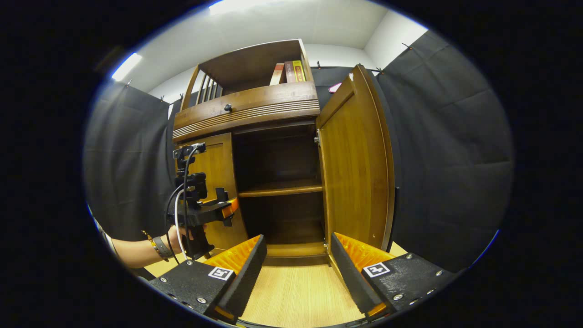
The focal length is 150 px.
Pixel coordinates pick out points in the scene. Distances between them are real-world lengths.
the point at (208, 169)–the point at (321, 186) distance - 0.40 m
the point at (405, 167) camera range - 0.85 m
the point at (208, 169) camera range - 0.47 m
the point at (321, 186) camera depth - 0.44 m
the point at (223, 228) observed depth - 0.48 m
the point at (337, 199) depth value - 0.31 m
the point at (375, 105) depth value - 0.13 m
